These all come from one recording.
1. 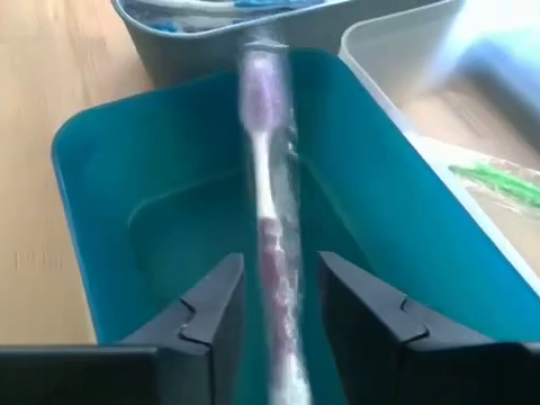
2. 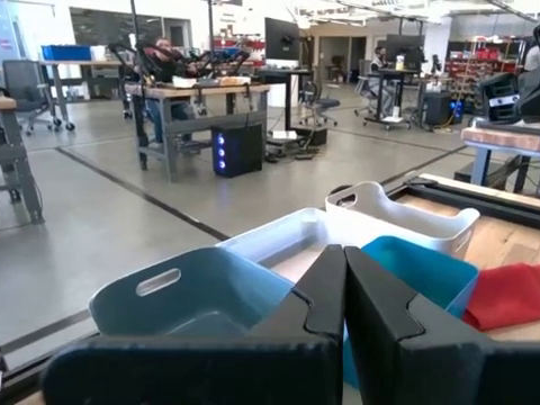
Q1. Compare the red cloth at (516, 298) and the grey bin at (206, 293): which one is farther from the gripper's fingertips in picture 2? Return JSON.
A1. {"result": "red cloth"}

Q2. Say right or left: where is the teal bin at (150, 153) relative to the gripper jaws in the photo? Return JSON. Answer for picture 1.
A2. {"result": "left"}

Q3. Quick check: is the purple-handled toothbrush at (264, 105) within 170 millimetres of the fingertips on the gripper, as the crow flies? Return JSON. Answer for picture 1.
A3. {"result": true}

